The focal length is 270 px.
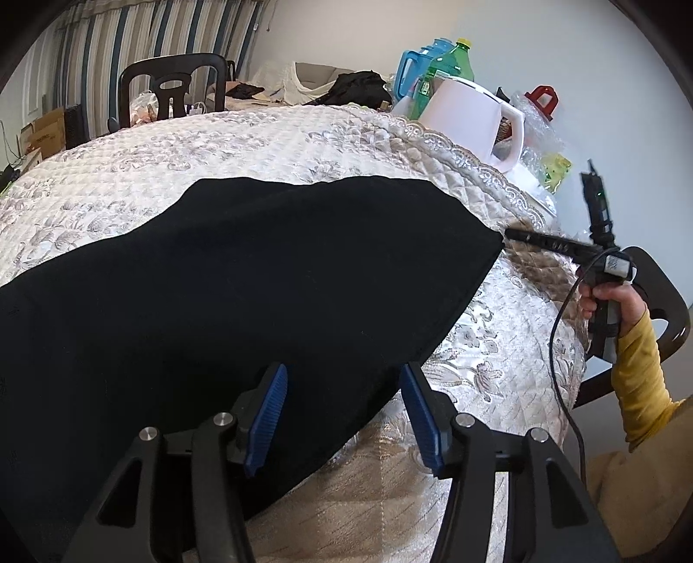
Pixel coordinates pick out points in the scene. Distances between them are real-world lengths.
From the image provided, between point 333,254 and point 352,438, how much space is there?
0.389ft

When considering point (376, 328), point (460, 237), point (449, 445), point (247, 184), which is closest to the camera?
point (449, 445)

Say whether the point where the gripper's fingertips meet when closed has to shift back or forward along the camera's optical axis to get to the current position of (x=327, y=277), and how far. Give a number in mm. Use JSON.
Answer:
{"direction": "forward", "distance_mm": 37}

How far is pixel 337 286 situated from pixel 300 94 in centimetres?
266.9

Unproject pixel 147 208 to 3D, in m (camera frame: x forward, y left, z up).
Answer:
(0.183, 0.175, 0.080)

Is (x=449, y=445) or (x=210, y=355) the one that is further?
(x=210, y=355)

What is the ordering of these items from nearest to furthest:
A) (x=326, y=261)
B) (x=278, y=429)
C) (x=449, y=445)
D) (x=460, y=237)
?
(x=449, y=445) < (x=278, y=429) < (x=326, y=261) < (x=460, y=237)

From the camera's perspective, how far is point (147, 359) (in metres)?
0.102

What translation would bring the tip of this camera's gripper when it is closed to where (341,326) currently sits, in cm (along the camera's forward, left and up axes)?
(1.7, 0.0, 1.9)

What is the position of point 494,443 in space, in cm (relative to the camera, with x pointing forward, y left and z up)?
(6.1, -4.5, -4.3)

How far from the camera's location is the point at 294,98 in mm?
2022

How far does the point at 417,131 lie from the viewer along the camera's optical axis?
36.8 cm

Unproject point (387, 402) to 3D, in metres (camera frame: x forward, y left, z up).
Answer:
(0.134, -0.025, -0.056)

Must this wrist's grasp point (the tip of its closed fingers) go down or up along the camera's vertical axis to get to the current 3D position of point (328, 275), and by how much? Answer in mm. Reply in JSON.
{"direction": "up", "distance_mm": 49}

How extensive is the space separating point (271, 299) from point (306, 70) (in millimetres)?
2937

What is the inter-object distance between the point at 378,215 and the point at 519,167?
34.8 centimetres

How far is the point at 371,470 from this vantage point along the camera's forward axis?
0.351 feet

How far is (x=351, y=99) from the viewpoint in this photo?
1117 millimetres

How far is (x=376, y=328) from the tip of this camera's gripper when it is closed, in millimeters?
35

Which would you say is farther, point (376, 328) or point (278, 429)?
point (376, 328)

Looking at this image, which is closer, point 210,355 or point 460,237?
point 210,355

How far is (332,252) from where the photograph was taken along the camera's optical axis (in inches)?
7.21

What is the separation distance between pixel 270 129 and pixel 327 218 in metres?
0.320

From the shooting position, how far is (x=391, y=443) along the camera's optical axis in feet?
0.389

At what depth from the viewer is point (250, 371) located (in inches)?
4.62

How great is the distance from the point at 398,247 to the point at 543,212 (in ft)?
1.057

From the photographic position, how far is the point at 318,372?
0.127 metres
